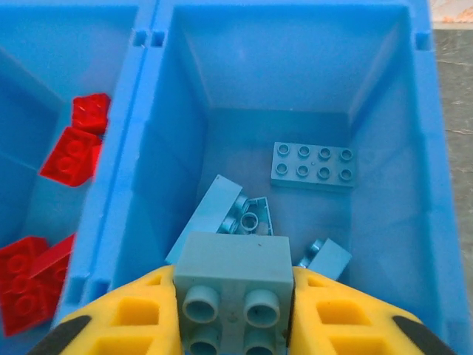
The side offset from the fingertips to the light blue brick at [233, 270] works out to 0.002m to the left.
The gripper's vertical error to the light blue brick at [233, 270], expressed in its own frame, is 0.017m up.
